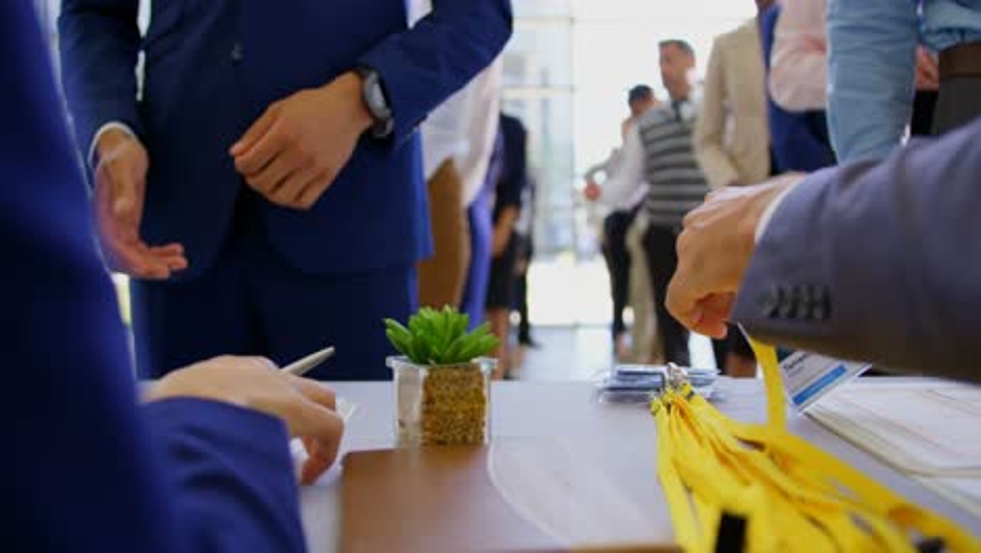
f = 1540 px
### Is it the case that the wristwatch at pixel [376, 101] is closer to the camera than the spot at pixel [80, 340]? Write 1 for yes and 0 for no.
0

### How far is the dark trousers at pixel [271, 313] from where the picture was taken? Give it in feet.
Approximately 6.0 ft.

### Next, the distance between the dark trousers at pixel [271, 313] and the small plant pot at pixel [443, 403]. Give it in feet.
About 1.6 ft.

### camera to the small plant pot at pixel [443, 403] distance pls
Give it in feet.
The depth is 4.6 ft.

